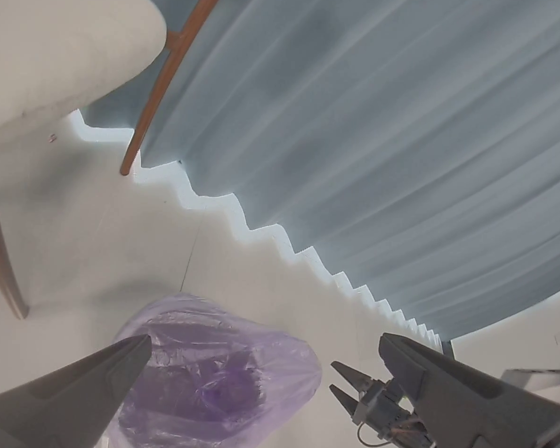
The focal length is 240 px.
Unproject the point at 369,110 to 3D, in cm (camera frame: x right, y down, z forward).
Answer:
(22.5, -28.0, 55.7)

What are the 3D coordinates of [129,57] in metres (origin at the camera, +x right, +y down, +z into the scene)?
(-0.131, -0.149, 0.165)

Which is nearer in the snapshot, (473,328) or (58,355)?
(58,355)

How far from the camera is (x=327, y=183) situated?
69.2 cm

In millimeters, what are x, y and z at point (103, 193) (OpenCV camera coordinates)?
(-430, -73, 504)

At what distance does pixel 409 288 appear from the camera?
1090 mm

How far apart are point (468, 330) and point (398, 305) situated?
1.00m

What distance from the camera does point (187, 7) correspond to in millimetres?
409

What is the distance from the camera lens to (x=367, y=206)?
2.561 ft

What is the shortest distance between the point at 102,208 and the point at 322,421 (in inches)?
35.24

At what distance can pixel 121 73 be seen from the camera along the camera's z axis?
0.16m

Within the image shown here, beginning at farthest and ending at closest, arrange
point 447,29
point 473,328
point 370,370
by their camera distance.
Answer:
point 473,328 → point 370,370 → point 447,29

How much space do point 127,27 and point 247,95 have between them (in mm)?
391

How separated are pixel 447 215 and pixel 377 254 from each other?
306mm

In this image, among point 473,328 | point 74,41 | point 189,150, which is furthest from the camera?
point 473,328

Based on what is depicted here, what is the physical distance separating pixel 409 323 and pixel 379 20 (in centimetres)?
163.0

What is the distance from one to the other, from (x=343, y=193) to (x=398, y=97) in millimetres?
335

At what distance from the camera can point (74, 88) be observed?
0.390 ft

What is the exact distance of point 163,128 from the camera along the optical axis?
51.8 cm

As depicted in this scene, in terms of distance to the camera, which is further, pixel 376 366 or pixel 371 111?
pixel 376 366

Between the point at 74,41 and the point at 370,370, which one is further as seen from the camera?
the point at 370,370

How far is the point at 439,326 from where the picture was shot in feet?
4.95

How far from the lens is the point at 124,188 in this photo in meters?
0.56
